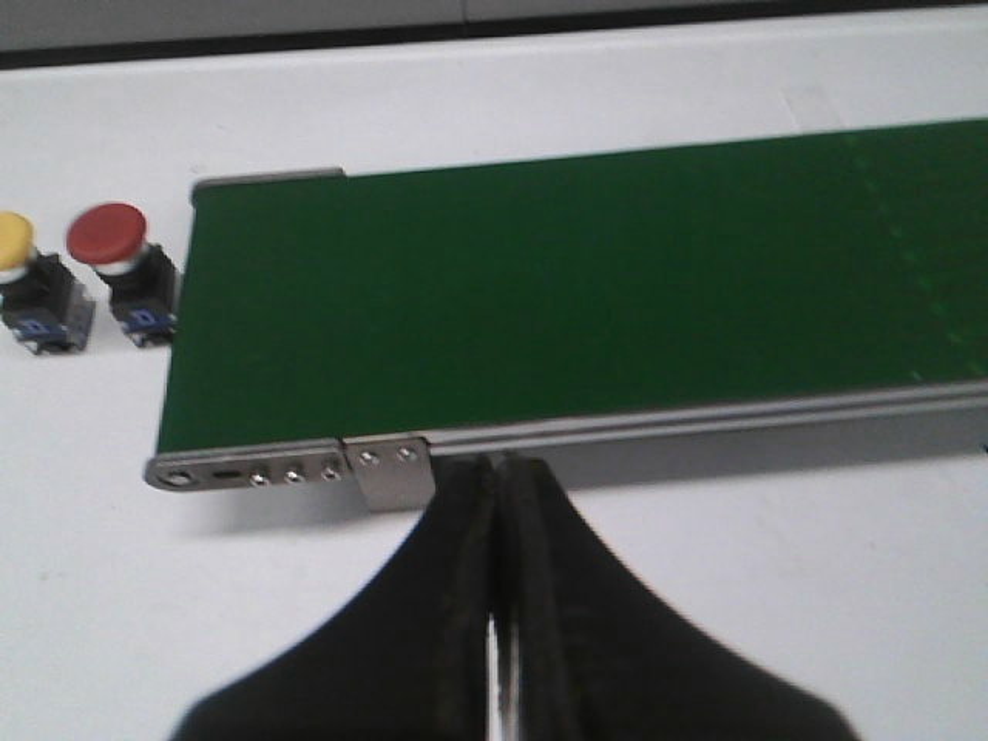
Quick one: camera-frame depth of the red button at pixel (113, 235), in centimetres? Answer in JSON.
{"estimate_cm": 37.1}
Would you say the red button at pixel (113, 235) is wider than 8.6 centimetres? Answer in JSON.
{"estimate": false}
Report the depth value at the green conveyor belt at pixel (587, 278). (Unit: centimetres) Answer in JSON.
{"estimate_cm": 35.3}
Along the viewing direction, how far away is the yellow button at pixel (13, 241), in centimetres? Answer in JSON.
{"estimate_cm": 37.1}
